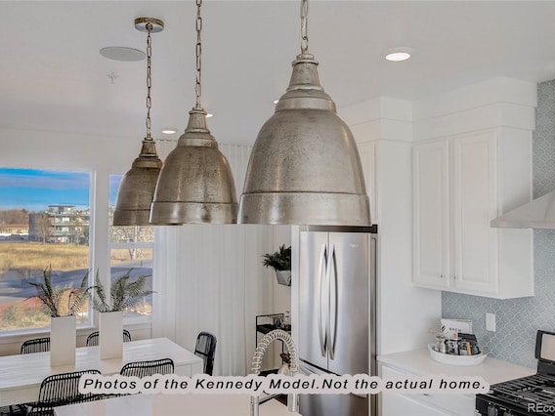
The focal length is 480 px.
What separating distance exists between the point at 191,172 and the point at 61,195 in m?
3.84

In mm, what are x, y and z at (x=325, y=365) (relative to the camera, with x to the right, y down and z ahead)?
(363, 1185, 3611)

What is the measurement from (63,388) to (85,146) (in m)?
2.54

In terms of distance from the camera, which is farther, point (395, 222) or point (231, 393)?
point (395, 222)

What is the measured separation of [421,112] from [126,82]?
6.59 ft

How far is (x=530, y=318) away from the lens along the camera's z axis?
3.03 m

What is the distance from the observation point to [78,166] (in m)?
4.74

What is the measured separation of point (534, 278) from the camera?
3008 millimetres

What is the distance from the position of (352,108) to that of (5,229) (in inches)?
133

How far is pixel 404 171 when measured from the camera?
11.4 feet

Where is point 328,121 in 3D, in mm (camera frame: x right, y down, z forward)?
(100, -168, 935)

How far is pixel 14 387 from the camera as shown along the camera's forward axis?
3.03m

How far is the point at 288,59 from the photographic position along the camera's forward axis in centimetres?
254

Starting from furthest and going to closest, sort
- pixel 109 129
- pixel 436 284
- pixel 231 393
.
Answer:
pixel 109 129 > pixel 436 284 > pixel 231 393

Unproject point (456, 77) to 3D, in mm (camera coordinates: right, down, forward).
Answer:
(1070, -778, 2865)

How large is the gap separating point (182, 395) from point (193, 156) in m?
1.58

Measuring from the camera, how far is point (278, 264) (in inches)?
195

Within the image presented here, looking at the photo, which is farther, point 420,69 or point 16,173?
point 16,173

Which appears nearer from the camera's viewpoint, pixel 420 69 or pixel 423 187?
pixel 420 69

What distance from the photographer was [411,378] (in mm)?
3028

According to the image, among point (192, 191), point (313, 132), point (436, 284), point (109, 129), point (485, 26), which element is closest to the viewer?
point (313, 132)

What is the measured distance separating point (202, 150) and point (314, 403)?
2855 millimetres

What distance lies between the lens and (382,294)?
3.35 metres
